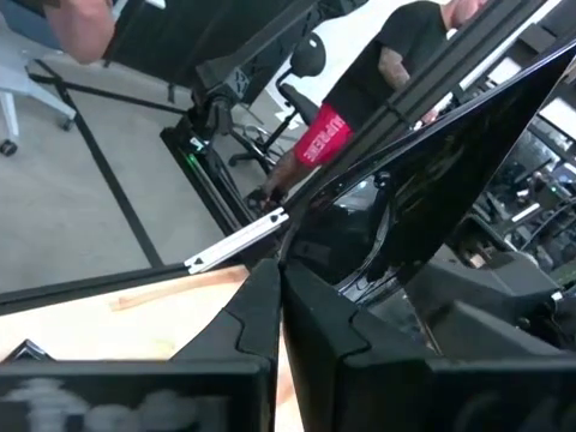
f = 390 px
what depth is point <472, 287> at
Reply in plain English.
0.16 m.
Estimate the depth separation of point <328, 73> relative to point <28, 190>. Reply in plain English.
I'd say 2.00 m.
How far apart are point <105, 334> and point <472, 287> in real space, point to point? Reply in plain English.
Roughly 0.33 m.
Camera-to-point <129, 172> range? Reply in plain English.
Roughly 2.03 m from the viewpoint.
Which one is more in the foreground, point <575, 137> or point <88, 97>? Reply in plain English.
Closer: point <88, 97>
